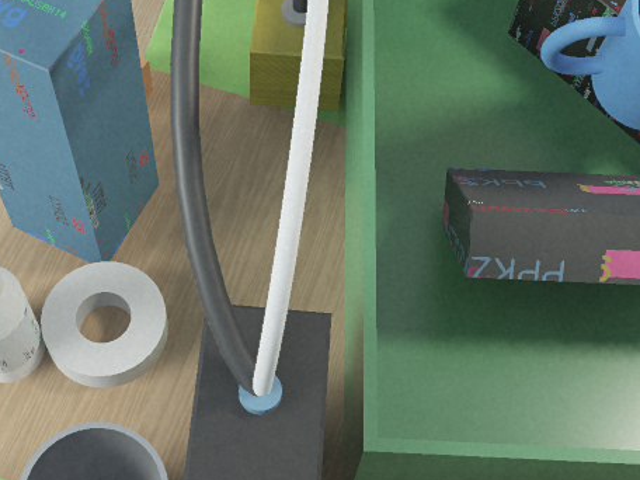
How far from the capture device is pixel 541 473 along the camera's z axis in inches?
19.07

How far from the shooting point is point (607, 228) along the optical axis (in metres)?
0.56

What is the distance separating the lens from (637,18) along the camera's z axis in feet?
1.70

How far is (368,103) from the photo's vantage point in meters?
0.55

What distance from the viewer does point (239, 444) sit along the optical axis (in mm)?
425

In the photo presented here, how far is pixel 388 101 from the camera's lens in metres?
0.69

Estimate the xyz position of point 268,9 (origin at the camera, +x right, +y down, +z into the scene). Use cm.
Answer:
(-3.2, -14.6, 65.3)

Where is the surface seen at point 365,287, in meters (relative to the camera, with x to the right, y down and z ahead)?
(0.022, 0.022, 0.499)

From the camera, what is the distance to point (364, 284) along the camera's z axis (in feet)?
1.64

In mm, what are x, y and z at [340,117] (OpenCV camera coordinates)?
(13, -82, 689)

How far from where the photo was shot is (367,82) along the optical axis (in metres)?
0.56

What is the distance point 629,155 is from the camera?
0.68 m
